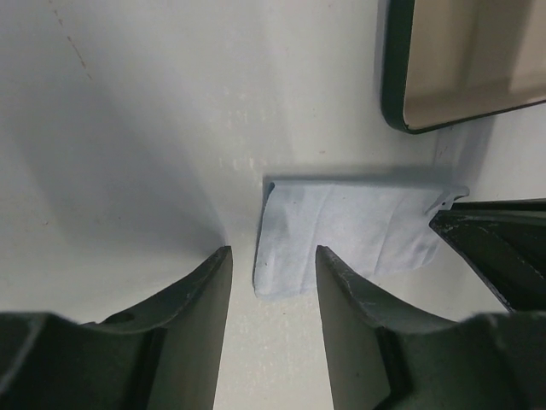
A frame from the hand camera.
Can you see if the cloth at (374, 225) is left of the fingertips? (yes/no)
no
Measured only along the gripper's pointing direction, how far away from the fingertips is the cloth? Give it in inches.
1.2
